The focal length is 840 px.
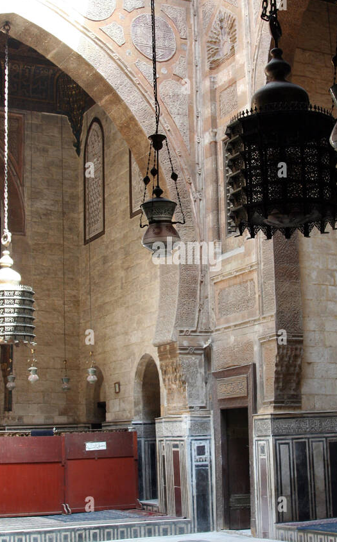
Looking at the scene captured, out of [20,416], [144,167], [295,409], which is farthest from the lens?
[20,416]

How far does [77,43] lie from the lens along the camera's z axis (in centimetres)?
863

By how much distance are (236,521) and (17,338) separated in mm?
2812

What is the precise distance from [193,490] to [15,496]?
2.01 m

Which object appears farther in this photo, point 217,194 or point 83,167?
point 83,167

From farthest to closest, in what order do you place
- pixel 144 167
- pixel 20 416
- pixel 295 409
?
pixel 20 416, pixel 144 167, pixel 295 409

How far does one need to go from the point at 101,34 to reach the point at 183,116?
1.19 meters

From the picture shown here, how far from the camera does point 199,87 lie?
911cm

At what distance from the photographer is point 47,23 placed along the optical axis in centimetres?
854

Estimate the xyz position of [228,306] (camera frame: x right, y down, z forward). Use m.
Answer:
(0.59, 0.35, 8.31)

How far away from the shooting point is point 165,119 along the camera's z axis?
890cm

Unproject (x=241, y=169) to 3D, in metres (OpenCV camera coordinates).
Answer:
(0.38, -0.53, 4.42)

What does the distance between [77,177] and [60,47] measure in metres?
4.80

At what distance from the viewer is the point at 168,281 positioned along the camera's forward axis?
8712mm

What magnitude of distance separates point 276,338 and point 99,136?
6.17 meters

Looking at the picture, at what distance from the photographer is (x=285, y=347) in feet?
24.6

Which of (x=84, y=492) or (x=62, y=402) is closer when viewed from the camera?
(x=84, y=492)

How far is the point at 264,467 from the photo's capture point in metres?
7.49

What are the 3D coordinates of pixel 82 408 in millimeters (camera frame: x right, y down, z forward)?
(-1286, 2056, 12586)

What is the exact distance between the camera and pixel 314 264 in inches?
318

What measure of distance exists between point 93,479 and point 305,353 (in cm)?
308

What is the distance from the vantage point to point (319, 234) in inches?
324
